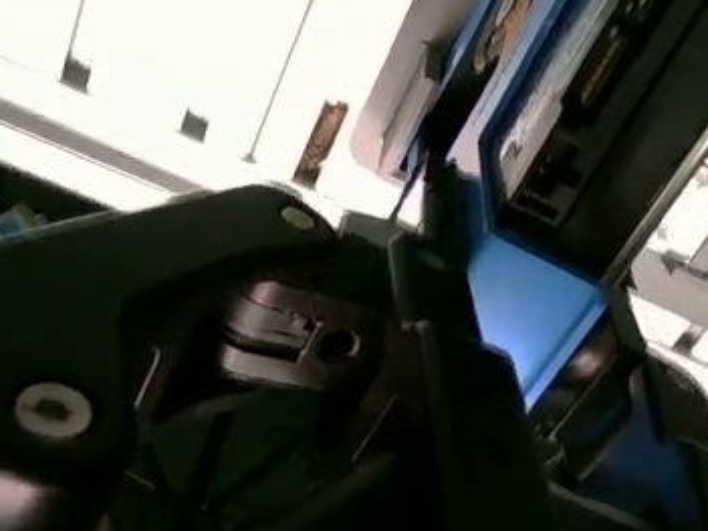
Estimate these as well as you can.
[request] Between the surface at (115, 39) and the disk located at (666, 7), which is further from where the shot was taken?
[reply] The surface at (115, 39)
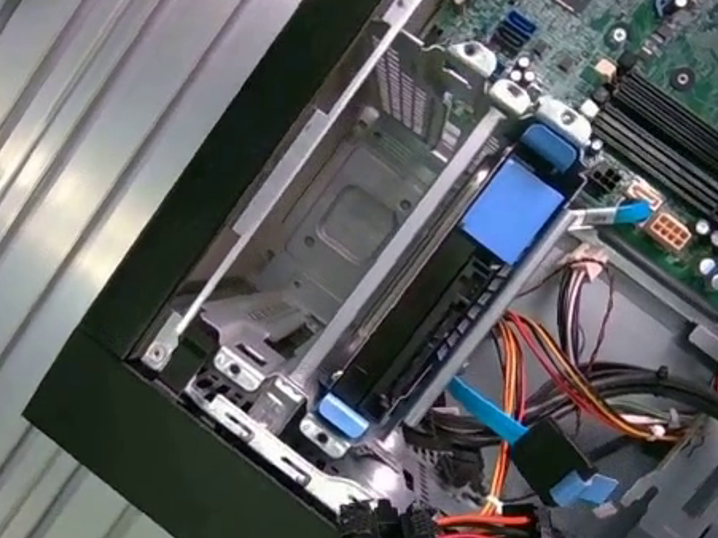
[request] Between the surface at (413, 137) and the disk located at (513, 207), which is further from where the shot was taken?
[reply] The surface at (413, 137)
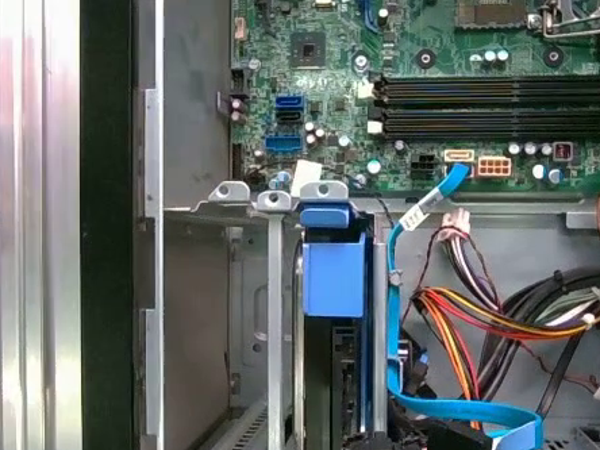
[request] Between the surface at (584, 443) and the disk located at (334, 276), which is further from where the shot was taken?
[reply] The surface at (584, 443)
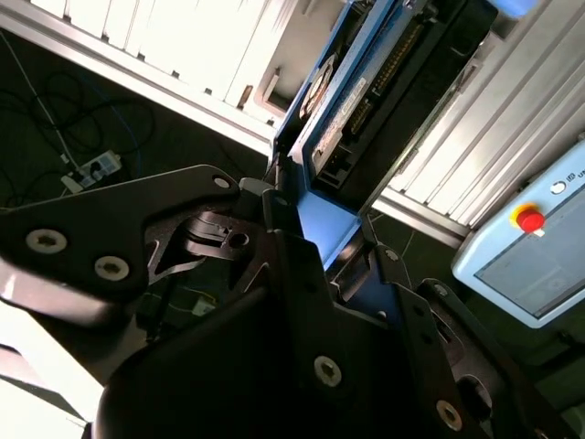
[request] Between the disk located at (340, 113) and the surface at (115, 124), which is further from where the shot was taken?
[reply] The surface at (115, 124)
